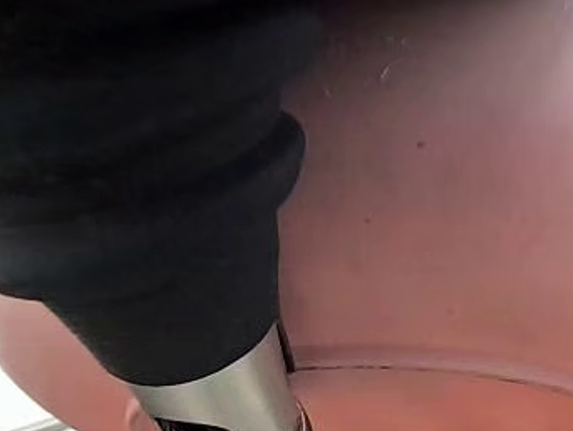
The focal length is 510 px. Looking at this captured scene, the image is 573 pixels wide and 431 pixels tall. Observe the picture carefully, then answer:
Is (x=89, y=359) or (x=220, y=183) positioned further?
(x=89, y=359)

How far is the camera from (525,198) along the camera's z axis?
2.88 inches

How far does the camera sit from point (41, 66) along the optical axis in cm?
4.7

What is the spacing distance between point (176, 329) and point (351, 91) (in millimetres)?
40

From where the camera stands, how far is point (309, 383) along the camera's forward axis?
0.288 feet

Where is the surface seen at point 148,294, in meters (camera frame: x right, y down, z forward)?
(-0.017, 0.010, 0.062)

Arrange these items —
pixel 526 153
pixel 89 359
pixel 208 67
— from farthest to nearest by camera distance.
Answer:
1. pixel 89 359
2. pixel 526 153
3. pixel 208 67

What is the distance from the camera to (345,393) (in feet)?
0.291

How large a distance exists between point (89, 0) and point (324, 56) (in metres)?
0.036

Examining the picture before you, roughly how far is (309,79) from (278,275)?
0.090 ft

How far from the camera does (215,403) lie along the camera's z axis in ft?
0.255

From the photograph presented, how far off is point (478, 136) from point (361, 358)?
38mm

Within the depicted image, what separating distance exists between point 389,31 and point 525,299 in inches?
1.73

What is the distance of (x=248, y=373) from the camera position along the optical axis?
2.97 inches

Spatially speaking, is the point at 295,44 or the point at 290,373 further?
the point at 290,373

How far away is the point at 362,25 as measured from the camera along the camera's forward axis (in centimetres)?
7.3

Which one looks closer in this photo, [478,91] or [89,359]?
[478,91]

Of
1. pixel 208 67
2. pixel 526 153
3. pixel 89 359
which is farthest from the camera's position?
pixel 89 359

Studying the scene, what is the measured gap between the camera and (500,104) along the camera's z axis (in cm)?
7.2

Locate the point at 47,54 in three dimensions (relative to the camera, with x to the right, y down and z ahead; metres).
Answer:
(-0.020, -0.013, 0.047)

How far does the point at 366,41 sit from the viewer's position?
2.88 inches

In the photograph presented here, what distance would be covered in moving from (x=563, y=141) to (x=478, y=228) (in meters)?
0.016

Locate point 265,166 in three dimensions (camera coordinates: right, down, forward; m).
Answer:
(-0.002, -0.005, 0.060)
